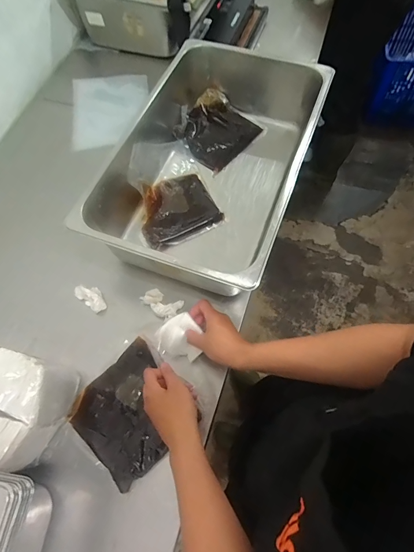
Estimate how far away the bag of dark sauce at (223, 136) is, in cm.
77.6
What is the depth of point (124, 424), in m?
0.515
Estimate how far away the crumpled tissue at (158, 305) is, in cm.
61.5
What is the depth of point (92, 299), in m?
0.614
